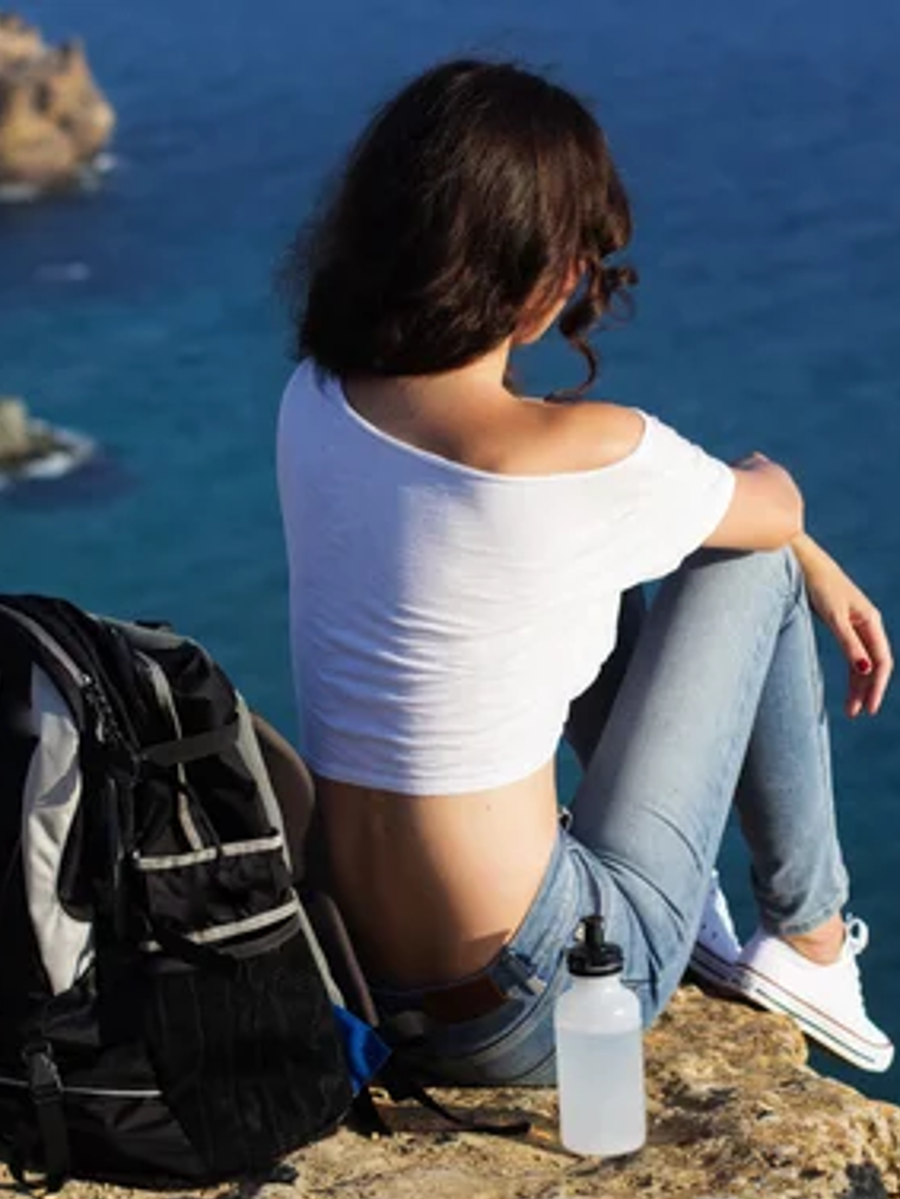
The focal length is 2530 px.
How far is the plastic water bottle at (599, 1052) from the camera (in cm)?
367.2
